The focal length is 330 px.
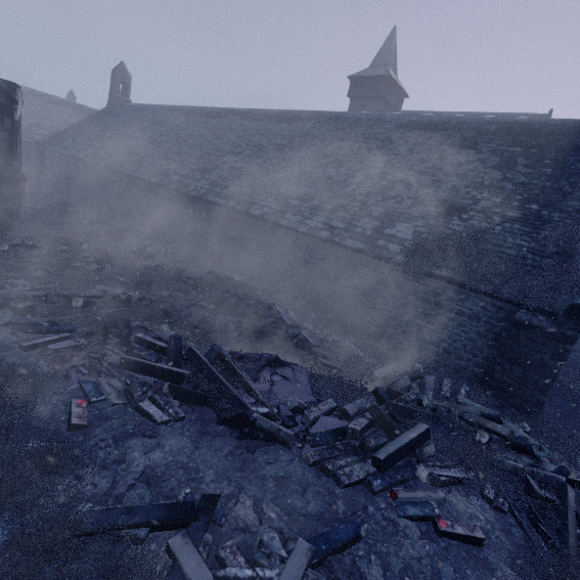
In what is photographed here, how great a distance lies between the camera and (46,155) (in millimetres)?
32621

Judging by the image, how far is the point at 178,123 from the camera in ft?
84.8

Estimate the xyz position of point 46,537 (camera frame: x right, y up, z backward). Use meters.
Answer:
(-2.38, -2.42, -3.35)

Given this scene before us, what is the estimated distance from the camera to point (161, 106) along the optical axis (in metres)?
30.3

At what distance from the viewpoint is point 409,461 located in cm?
568

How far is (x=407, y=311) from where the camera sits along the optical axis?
1000 centimetres

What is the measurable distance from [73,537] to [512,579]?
207 inches

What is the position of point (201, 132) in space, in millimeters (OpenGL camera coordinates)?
(-6284, 11191, -23121)

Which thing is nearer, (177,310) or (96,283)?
(177,310)

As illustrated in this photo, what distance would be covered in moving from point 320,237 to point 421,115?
9.13 metres

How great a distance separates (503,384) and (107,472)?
8603 millimetres

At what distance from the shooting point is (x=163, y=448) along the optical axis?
503 centimetres

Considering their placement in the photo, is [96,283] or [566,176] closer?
[96,283]

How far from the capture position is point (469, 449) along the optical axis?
19.3ft

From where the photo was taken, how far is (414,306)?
9.84 meters

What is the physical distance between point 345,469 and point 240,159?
16581mm

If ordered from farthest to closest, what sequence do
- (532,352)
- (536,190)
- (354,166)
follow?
(354,166) > (536,190) > (532,352)

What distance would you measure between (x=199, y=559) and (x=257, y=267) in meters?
11.3

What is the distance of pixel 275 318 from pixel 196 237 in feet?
31.6

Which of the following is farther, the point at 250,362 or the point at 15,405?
the point at 250,362

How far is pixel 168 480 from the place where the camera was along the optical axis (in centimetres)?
453

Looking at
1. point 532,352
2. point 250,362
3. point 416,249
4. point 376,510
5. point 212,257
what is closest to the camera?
point 376,510

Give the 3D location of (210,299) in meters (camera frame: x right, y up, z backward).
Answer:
(-2.31, -0.25, -9.62)
